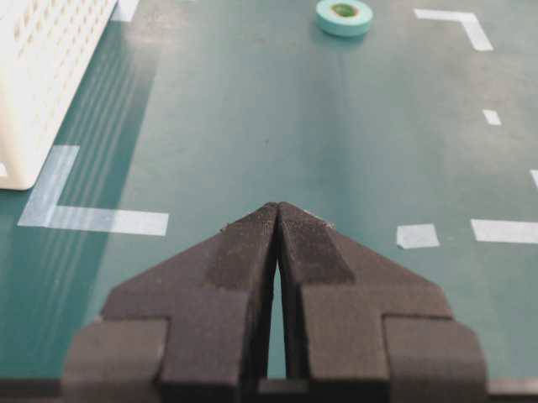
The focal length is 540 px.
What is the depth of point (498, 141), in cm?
40.1
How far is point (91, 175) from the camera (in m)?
0.345
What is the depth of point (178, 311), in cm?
7.6
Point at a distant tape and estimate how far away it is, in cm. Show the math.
Pixel: (358, 21)
Edge pixels: (317, 18), (371, 18)
Span in the image = 371 - 317 = 54 px
Actual span ≈ 5.0 cm
Distance from the camera = focal length * actual span / span in the image = 540 * 5.0 / 54 = 50.0 cm
